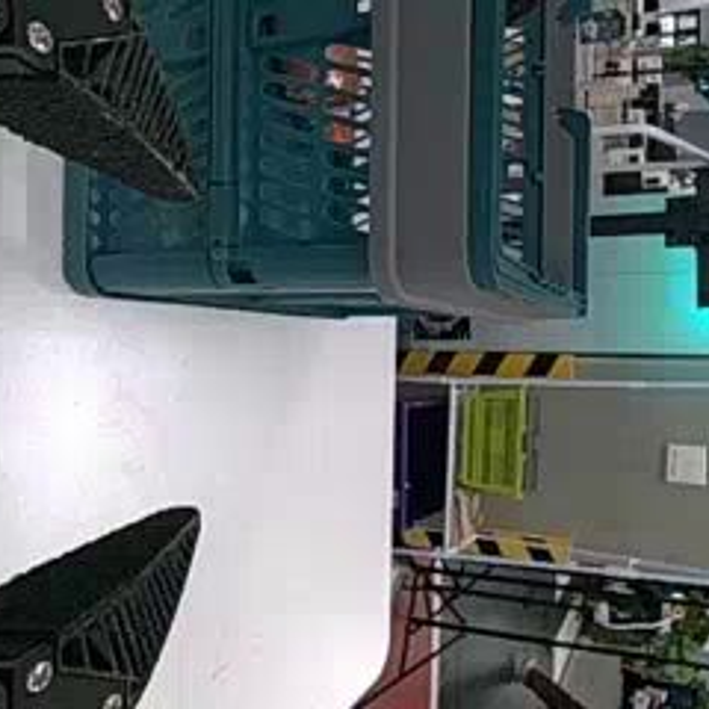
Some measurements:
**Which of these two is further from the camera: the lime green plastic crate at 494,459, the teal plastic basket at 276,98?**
The lime green plastic crate.

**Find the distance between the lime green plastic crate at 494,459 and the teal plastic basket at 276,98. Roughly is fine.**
68 inches.

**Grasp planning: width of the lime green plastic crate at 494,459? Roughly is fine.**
8 inches.

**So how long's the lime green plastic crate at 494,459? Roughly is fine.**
12 inches.

